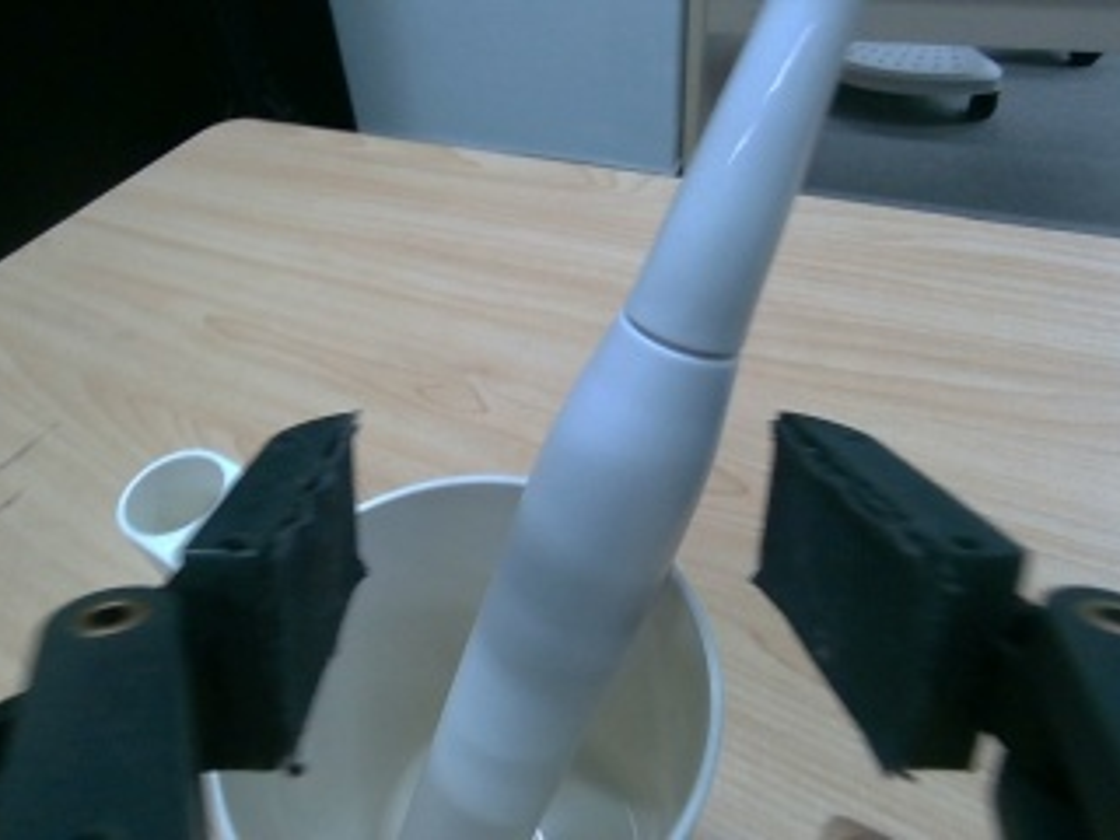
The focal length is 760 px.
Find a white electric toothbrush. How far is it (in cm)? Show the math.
Location: (617, 481)
Opposite edges: (573, 394), (711, 453)
Apparent size = sqrt((711 - 573)**2 + (453 - 394)**2) = 150 px
Physical size ~ 2.0 cm
Distance from the camera = focal length * physical size / apparent size = 760 * 2.0 / 150 = 10.1 cm
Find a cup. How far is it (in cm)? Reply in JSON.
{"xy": [435, 526], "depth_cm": 14.3}
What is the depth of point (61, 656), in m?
0.06
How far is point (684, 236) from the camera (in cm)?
9.6
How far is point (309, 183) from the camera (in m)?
0.44
